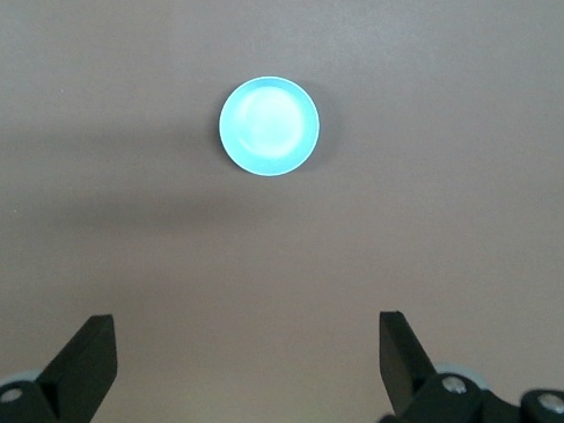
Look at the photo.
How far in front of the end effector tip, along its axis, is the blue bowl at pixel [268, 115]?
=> Approximately 42.0 cm.
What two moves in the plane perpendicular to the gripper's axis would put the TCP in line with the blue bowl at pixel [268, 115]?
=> 0.3 cm to the right, then 6.5 cm up.
